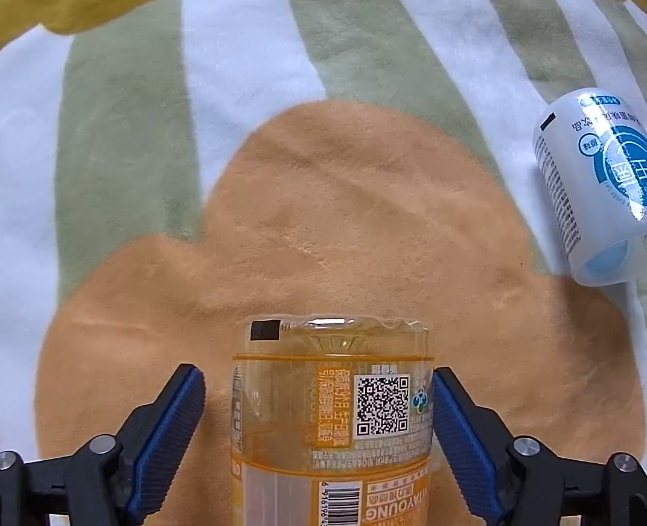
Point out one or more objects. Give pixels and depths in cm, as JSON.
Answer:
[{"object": "orange label", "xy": [332, 461], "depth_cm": 7.8}, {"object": "blue-and-white cup", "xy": [612, 183], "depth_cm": 10.6}]

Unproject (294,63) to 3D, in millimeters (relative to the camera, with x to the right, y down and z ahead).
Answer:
(-14, -102, 171)

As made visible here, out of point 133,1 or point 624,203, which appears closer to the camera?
point 624,203

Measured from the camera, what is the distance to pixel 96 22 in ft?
0.543

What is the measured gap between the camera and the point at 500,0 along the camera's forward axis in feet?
0.635

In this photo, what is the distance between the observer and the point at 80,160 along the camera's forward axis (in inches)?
5.65

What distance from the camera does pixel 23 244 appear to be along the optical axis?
0.130 meters

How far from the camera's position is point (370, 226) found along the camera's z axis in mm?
148

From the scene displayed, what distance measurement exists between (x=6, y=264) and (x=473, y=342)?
209 mm

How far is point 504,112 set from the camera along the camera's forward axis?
6.78 inches

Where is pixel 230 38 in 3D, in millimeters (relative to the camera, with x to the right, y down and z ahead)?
(-49, -122, 171)

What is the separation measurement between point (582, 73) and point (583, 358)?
0.668 ft

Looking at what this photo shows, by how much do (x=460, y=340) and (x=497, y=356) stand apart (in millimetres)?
17

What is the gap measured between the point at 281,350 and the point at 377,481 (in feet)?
0.134

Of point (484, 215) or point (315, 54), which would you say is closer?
point (484, 215)

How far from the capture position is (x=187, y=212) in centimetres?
14.3

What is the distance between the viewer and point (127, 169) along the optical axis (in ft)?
0.476

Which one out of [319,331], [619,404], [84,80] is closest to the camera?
[319,331]
